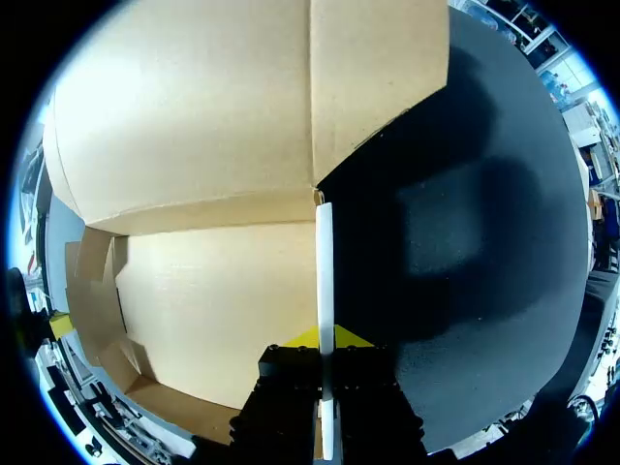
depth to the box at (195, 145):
0.104 m.
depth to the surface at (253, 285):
0.117 m.
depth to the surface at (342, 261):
0.111 m.
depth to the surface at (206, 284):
0.118 m.
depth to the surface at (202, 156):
0.106 m.
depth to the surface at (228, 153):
0.106 m.
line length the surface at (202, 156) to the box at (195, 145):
0.012 m.
